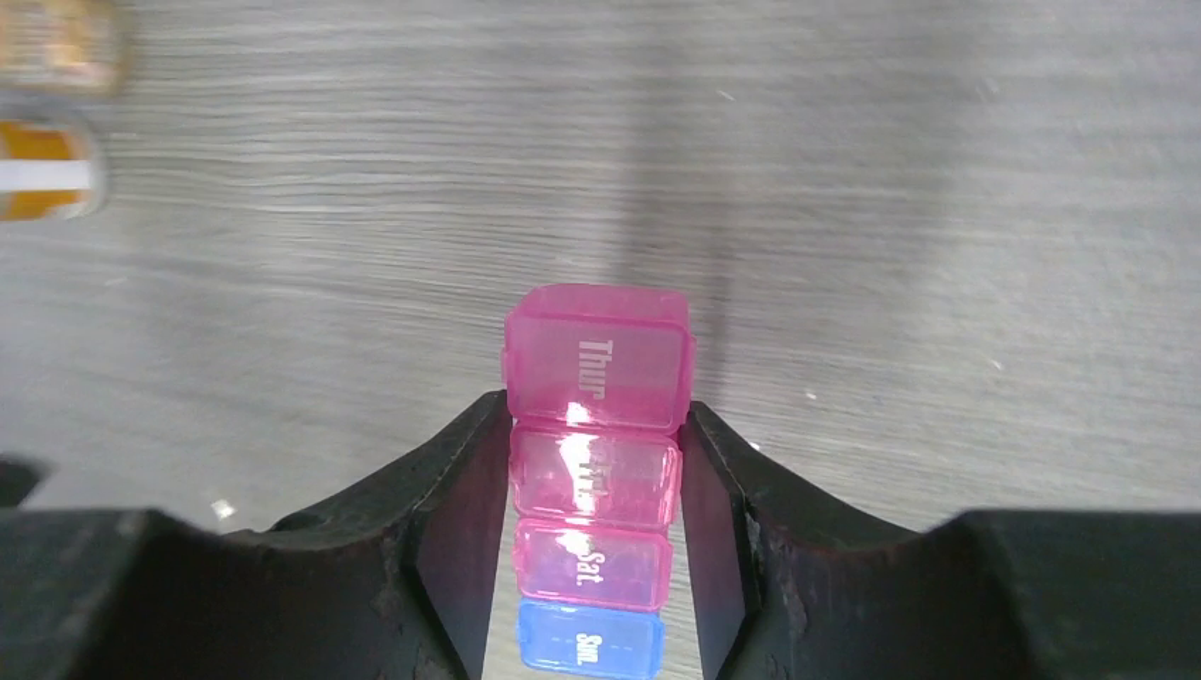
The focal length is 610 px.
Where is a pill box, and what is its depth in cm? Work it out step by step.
Position in the image: (598, 353)
Opposite edges: (504, 348), (693, 364)
Apparent span = sqrt((693 - 504)^2 + (364 - 348)^2) = 190 px
Real span ≈ 4.0 cm
Depth = focal length * real span / apparent span = 610 * 4.0 / 190 = 12.8 cm
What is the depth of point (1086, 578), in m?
0.032
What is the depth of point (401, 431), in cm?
26.8
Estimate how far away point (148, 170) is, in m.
0.277
